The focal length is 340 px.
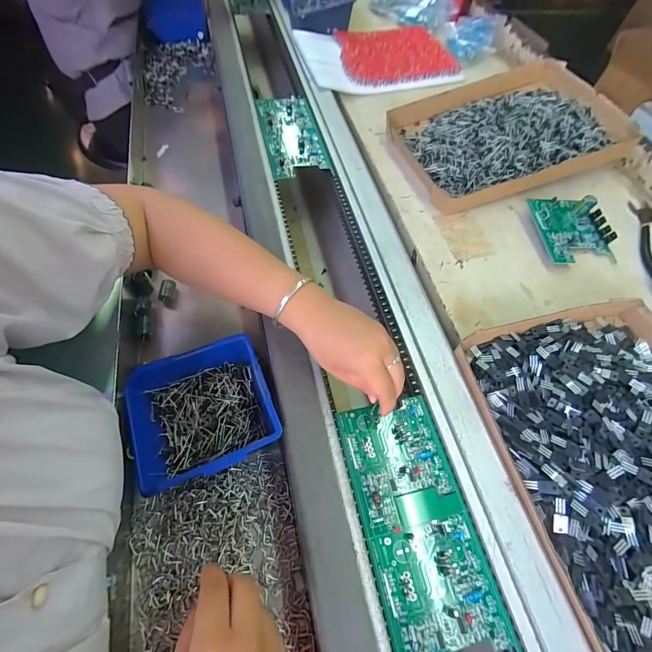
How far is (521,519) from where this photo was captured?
297 mm

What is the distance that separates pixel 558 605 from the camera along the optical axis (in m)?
0.269

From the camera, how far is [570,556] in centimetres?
28.5

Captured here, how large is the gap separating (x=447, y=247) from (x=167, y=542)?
46.9 cm

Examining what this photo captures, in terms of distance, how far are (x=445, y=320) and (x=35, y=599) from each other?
16.65 inches

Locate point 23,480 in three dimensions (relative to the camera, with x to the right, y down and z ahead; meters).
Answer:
(-0.176, 0.090, 0.200)

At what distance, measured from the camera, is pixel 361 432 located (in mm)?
335

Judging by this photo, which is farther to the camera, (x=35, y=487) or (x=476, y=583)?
(x=476, y=583)

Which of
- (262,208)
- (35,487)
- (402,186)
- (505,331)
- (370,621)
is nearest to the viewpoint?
(35,487)

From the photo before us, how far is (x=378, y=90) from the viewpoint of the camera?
2.260 feet

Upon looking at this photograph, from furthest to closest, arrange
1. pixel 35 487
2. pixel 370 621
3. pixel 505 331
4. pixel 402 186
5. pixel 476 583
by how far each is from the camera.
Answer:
pixel 402 186
pixel 505 331
pixel 476 583
pixel 370 621
pixel 35 487

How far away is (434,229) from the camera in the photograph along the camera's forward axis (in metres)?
0.499

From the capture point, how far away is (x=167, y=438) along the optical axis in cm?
34.4

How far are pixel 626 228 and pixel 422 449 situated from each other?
45.3cm

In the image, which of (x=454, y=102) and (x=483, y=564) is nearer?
(x=483, y=564)

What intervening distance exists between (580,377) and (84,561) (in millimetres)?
444

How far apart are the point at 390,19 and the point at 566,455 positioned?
1.044 meters

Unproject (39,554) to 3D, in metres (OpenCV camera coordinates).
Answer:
(-0.167, 0.133, 0.200)

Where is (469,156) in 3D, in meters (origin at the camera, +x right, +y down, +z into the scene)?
(0.221, -0.261, 0.528)

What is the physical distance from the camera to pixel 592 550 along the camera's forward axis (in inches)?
11.29

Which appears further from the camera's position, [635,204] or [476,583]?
[635,204]

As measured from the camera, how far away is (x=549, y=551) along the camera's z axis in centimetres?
28.7

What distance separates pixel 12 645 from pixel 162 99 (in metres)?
0.838
